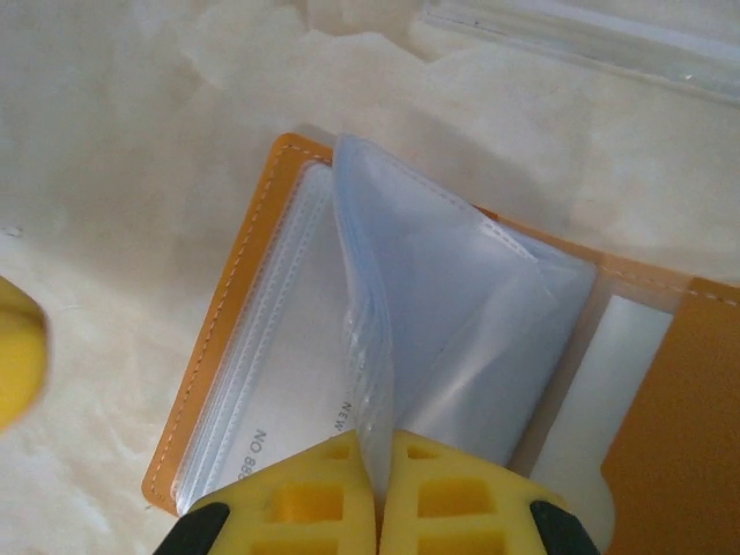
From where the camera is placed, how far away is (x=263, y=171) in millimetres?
123

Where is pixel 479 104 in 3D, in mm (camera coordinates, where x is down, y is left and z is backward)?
(-44, -27, -111)

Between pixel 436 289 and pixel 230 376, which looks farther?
pixel 230 376

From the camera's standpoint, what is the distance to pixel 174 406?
0.13 meters

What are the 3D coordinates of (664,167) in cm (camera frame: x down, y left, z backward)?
(-2.6, -6.7, -10.2)

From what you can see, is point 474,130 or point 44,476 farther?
point 44,476

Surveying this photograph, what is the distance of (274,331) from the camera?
12.1 cm

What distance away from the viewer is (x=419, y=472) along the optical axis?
73 mm

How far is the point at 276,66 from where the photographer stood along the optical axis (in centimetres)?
12.2

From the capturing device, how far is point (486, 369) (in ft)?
0.33

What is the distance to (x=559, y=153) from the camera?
0.350ft

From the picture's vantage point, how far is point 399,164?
0.11 m

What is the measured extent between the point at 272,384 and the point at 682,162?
0.11 metres

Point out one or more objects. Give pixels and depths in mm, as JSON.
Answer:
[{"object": "pale printed credit card", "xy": [289, 405], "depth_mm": 118}]

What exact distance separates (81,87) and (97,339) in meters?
0.08

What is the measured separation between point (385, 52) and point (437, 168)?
0.03 meters

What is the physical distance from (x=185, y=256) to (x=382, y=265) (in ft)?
0.20
